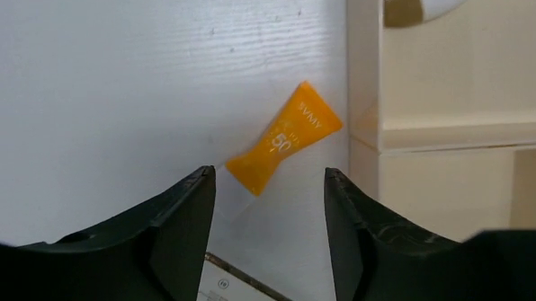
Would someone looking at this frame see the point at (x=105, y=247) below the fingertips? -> Yes.
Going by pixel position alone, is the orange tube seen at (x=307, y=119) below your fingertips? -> No.
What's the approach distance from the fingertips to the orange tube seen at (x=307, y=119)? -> Approx. 96 mm.
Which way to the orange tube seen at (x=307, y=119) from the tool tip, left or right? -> Right.
